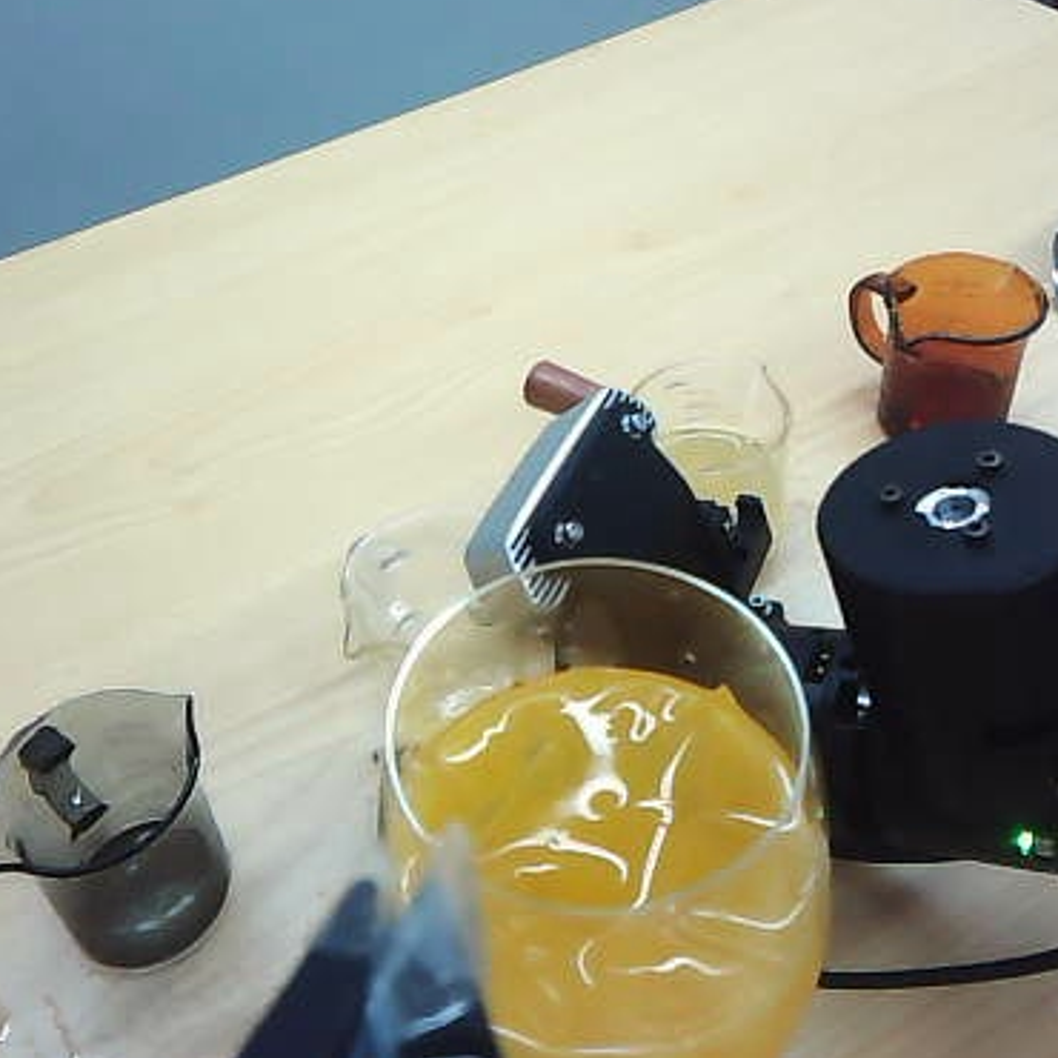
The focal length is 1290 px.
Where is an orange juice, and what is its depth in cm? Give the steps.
Location: (647, 833)
Edges: (485, 942), (820, 816)
Span in pixels = sqrt((820 - 485)**2 + (942 - 816)**2) = 358 px
Actual span ~ 5.7 cm
Distance = focal length * actual span / span in pixels = 1290 * 5.7 / 358 = 20.5 cm
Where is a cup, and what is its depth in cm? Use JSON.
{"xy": [965, 313], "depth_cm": 49.5}
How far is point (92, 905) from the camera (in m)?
0.356
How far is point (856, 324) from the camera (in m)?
0.541
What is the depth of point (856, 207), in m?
0.653
